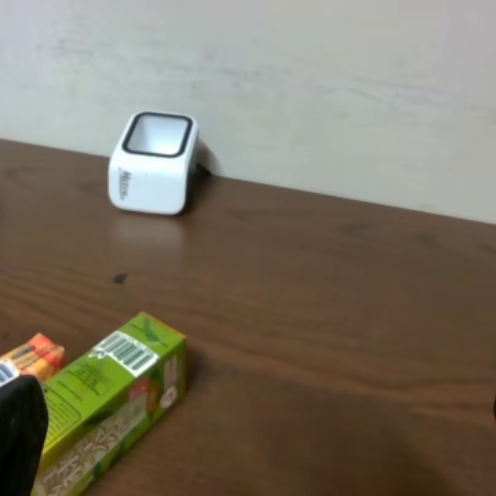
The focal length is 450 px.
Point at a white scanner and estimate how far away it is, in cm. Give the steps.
Pixel: (153, 156)
Edge pixels: (111, 157), (193, 166)
Size in the image = √((193 − 111)² + (166 − 157)²) = 82 px
Actual size ≈ 8.8 cm
Distance = focal length × actual size ÷ size in the image = 450 × 8.8 ÷ 82 = 48.3 cm
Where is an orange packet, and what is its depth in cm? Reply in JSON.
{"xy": [35, 358], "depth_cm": 24.1}
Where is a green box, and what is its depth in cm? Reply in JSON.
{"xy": [115, 391], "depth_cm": 22.1}
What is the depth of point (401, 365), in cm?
33.9
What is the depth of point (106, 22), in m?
0.547
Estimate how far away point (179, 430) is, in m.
0.273
